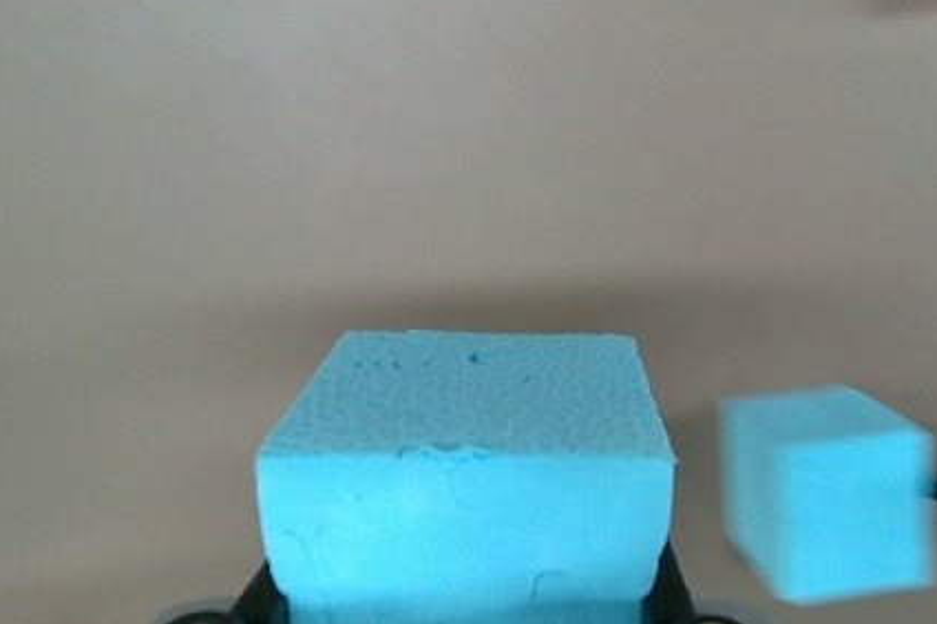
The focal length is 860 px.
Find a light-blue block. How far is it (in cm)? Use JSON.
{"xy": [827, 472], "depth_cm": 31.6}
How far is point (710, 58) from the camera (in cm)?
35.0
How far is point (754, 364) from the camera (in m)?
0.37
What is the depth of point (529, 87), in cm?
34.1
